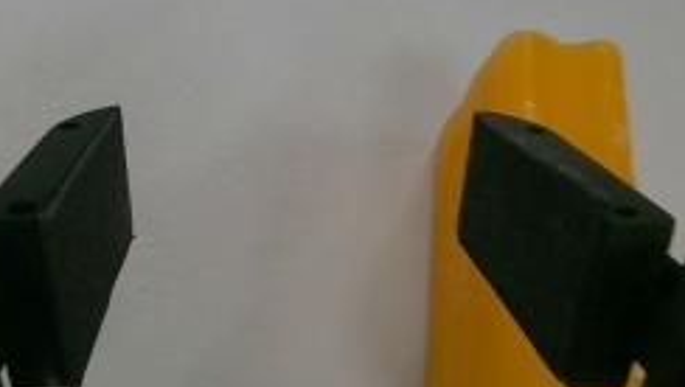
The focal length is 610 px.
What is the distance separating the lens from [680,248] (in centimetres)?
22.1

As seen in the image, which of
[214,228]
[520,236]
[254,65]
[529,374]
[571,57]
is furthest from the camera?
[254,65]

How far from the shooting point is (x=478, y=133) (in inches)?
4.21

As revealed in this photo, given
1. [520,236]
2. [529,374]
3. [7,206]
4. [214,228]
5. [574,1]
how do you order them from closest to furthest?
1. [7,206]
2. [520,236]
3. [529,374]
4. [214,228]
5. [574,1]

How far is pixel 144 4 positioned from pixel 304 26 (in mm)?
61

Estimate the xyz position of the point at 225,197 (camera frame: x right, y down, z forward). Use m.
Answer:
(-0.038, 0.001, 0.197)

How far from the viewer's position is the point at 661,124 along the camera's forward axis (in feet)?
0.78

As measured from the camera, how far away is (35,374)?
77 mm

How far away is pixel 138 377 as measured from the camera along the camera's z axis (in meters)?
0.17

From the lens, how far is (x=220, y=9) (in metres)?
0.22

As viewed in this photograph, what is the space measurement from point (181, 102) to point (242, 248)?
5.7 cm

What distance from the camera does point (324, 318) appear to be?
0.19 m

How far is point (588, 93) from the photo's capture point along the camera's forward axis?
168mm

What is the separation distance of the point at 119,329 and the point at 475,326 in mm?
100

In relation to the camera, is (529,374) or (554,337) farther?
(529,374)

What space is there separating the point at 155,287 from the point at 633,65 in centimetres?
19.4

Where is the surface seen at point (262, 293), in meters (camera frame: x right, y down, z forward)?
(-0.025, 0.031, 0.187)

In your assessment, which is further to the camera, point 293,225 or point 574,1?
point 574,1

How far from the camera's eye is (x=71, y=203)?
79mm

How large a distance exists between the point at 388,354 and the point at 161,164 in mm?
94

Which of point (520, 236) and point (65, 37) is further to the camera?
point (65, 37)

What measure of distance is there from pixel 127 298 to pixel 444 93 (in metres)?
0.13

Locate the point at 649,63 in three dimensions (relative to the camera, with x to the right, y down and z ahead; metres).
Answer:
(0.115, -0.050, 0.248)
